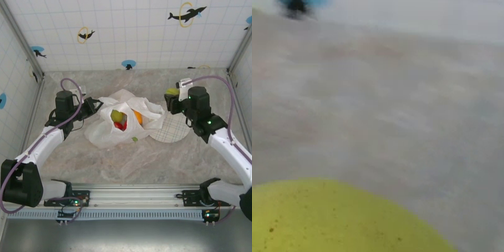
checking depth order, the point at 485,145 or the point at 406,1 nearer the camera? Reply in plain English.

The point at 485,145 sits closer.

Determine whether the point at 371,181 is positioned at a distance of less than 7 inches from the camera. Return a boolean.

false

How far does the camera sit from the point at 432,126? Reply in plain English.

18.3 inches from the camera.

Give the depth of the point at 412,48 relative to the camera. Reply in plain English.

Somewhere near 21.1 inches.

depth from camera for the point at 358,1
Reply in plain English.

I'd say 22.1 inches.

